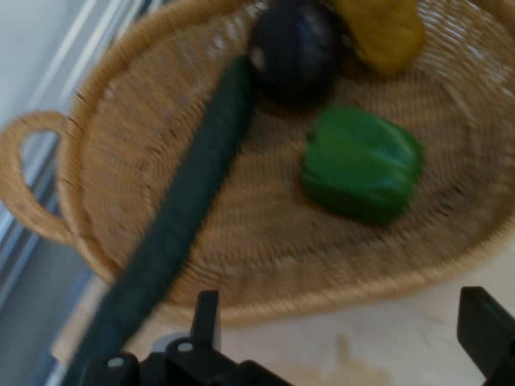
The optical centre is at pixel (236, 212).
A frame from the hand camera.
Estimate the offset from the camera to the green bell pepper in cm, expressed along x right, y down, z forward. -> (8.5, -2.7, 36.8)
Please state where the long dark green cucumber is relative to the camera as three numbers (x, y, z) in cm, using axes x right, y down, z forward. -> (-5.6, 3.4, 38.3)
